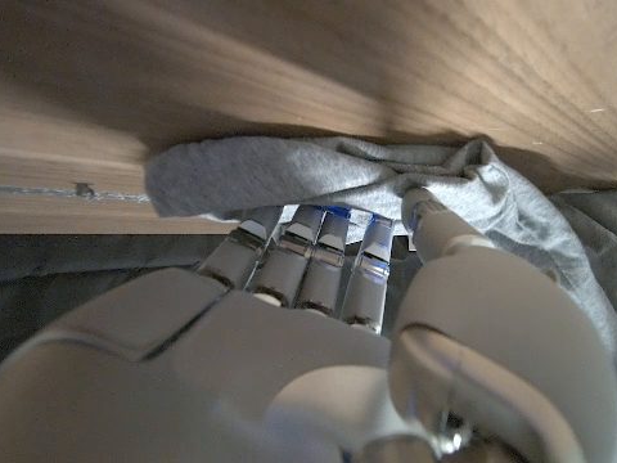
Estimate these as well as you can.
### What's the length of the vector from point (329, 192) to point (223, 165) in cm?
4.2 cm.

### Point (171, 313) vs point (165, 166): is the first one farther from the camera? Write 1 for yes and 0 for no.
0

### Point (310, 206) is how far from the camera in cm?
12.6 cm.

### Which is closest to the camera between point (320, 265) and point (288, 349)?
Point (288, 349).

